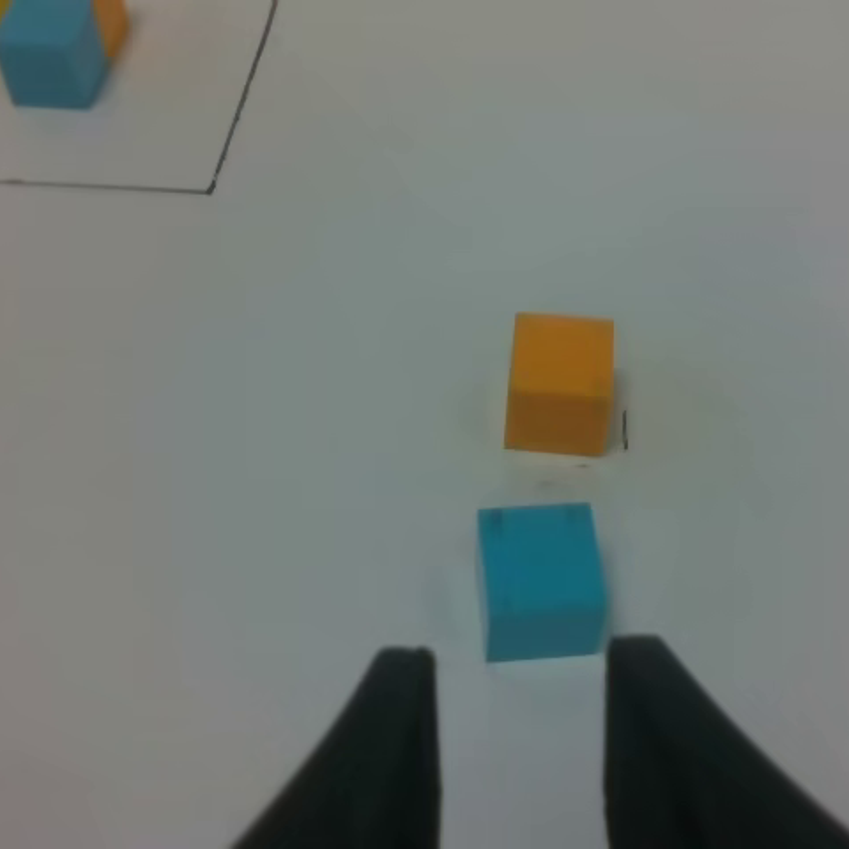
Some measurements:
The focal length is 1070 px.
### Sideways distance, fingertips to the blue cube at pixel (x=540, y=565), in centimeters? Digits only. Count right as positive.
+2.6

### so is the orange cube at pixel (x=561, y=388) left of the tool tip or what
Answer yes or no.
No.

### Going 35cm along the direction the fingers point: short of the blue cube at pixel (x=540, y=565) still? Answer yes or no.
No.

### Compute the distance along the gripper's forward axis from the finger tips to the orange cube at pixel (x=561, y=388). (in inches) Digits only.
10.9

